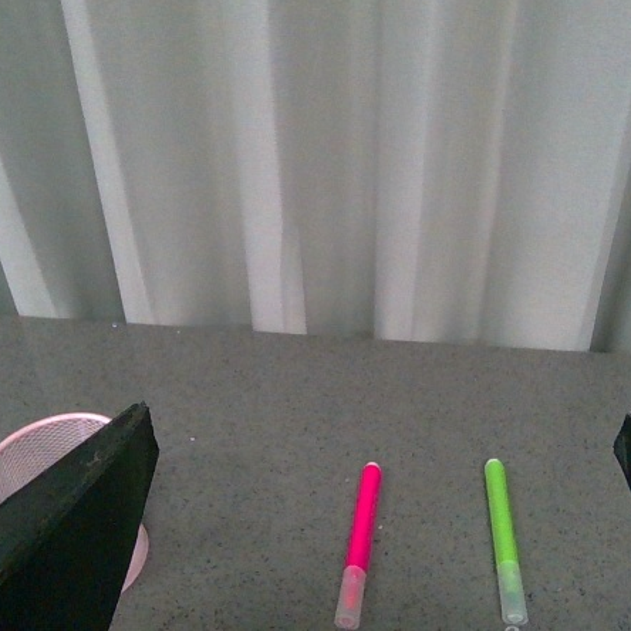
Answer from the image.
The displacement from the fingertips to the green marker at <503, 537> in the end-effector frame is 11.5cm to the right, 28.2cm down and 18.7cm forward.
